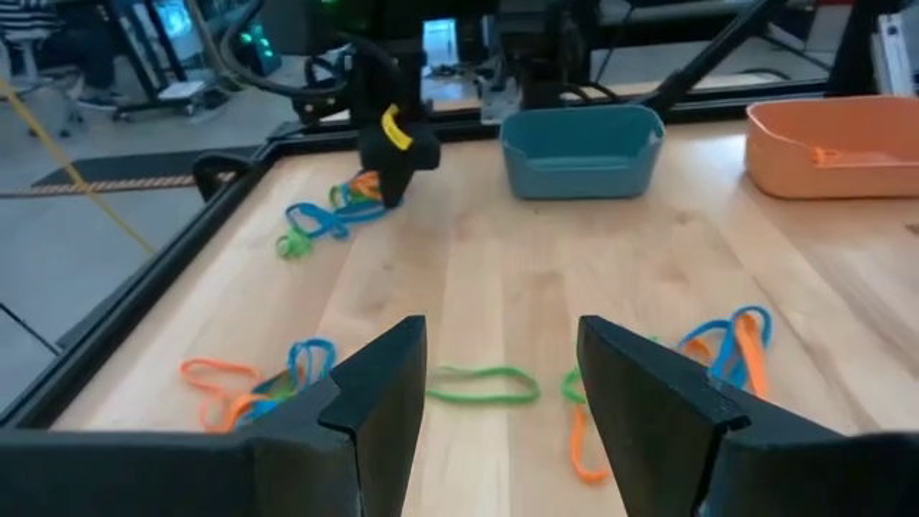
Tell the distance of the fingers tips to the teal basket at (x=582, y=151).
1: 147.1 centimetres
2: 44.4 centimetres
3: 80.8 centimetres
2

